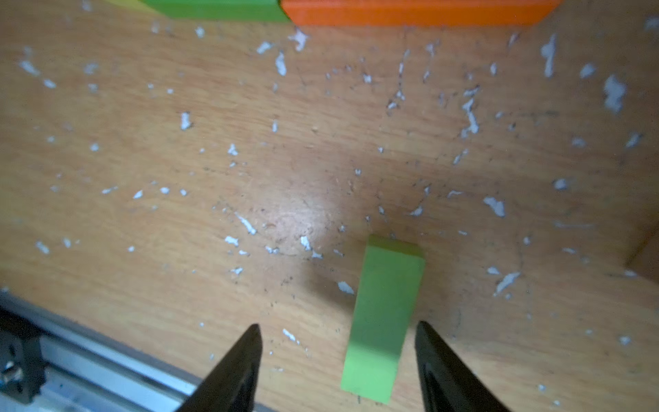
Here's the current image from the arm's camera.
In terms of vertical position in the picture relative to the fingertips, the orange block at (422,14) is further up.
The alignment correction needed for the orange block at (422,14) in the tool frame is 30 millimetres right and 107 millimetres up.
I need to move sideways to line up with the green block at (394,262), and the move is 25 millimetres right.
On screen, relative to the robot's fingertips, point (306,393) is lower.
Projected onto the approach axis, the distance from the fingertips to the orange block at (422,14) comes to 36 millimetres.
